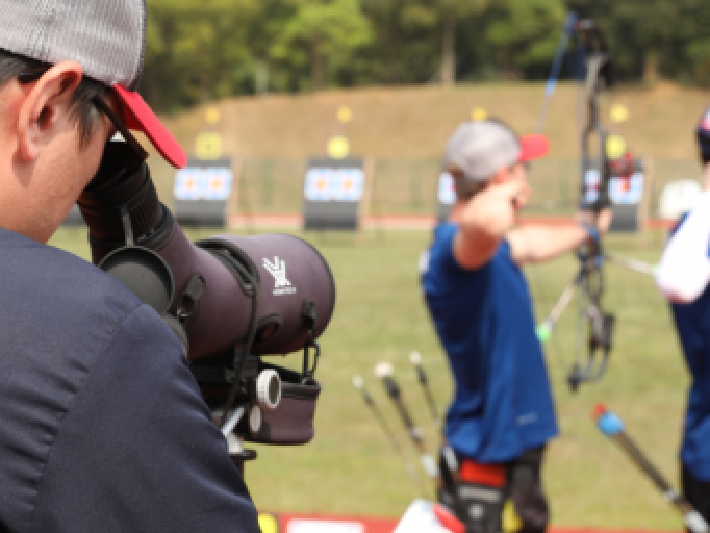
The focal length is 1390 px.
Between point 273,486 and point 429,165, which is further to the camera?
point 429,165

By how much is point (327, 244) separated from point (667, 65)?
35976 mm

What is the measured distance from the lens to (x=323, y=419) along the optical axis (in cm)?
988

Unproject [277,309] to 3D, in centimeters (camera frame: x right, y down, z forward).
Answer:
(-9, 5, 170)

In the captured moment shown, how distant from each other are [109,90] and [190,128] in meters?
52.1

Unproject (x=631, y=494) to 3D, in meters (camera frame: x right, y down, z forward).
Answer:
(1.54, 1.27, 7.87)

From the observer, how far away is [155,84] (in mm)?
54486

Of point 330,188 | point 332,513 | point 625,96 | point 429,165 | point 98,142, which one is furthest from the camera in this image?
point 625,96

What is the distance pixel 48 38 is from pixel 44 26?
0.01 m

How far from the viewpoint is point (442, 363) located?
39.7 ft

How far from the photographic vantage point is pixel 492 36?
192 ft

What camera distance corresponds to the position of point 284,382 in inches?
68.4

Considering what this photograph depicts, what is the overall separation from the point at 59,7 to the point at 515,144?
352cm

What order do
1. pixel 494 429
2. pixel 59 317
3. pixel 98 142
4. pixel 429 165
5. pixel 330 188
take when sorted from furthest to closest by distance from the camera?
pixel 429 165
pixel 330 188
pixel 494 429
pixel 98 142
pixel 59 317

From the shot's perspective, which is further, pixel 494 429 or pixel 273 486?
pixel 273 486

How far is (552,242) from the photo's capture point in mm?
5477

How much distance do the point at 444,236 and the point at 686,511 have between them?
1.18 metres

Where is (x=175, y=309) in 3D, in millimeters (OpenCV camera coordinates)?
(-198, 47, 1526)

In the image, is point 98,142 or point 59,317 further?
point 98,142

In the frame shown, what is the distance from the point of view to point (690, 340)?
4.51m

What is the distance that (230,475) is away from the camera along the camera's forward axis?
45.4 inches

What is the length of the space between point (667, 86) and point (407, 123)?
10811 millimetres

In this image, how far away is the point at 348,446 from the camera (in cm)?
899
